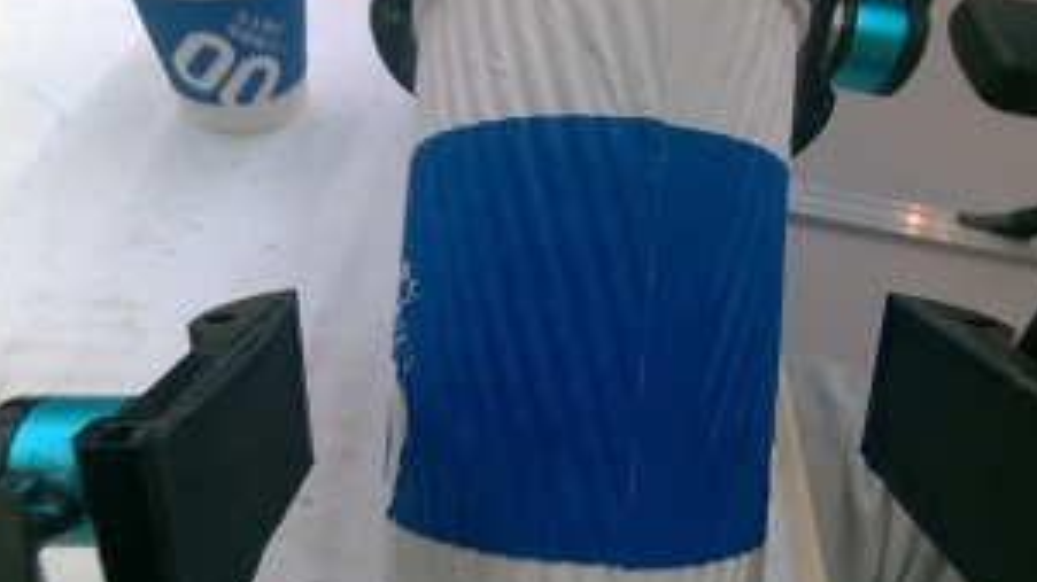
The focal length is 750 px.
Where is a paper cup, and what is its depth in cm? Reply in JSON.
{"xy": [608, 22], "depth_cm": 8.5}
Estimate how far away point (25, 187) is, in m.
0.303
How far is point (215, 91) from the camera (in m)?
0.313
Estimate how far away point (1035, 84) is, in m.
0.335
